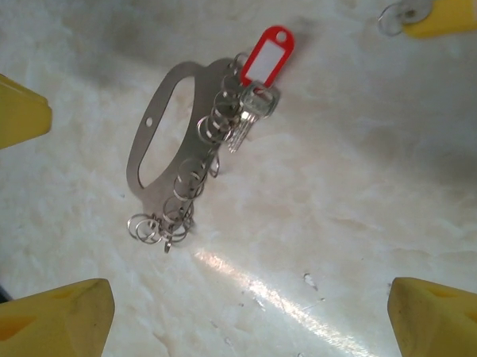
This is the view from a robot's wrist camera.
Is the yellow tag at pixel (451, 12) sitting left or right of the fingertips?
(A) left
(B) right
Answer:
B
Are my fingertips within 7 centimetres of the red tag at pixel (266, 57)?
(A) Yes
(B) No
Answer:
B
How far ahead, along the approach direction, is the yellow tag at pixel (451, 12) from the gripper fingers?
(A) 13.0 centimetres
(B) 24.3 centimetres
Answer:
A
